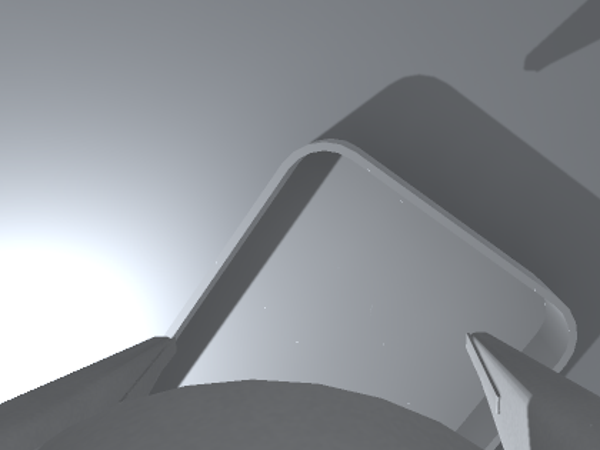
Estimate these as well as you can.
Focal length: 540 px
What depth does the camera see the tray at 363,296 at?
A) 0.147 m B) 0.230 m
B
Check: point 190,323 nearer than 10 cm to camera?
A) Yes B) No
B
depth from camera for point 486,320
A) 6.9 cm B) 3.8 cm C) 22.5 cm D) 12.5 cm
C
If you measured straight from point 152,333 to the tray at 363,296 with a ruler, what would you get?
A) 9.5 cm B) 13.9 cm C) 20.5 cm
A
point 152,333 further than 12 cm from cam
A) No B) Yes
B
